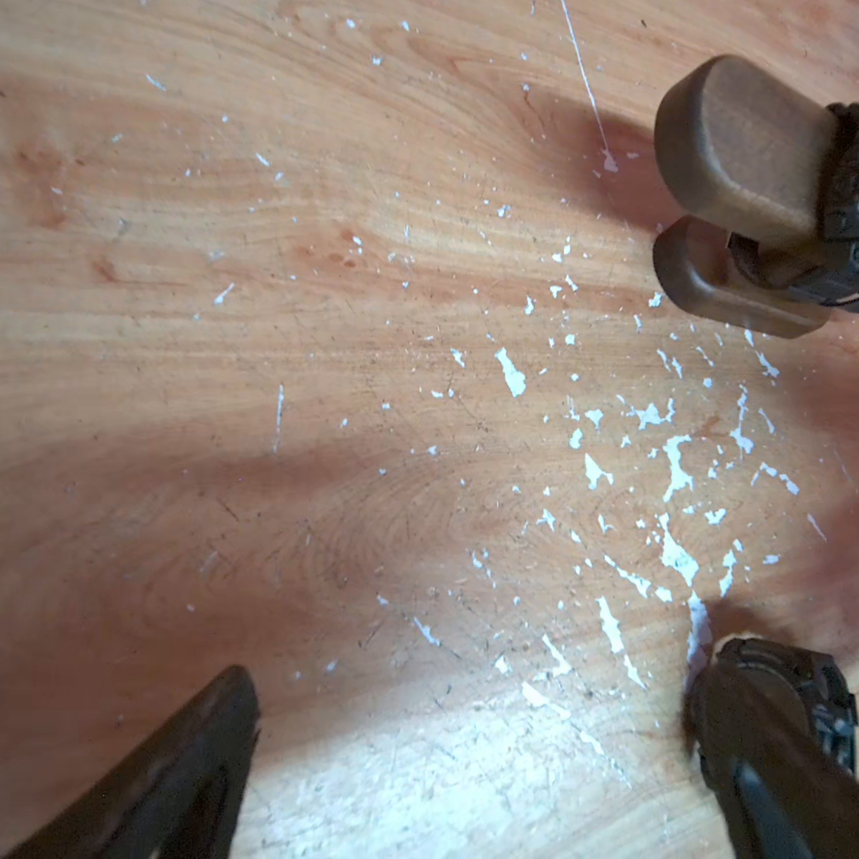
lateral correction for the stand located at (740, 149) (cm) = right 9.3
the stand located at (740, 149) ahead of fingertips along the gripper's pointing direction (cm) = 12.9
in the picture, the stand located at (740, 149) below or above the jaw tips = above
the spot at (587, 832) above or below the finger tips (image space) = below
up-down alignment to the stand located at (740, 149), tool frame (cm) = up 9.0
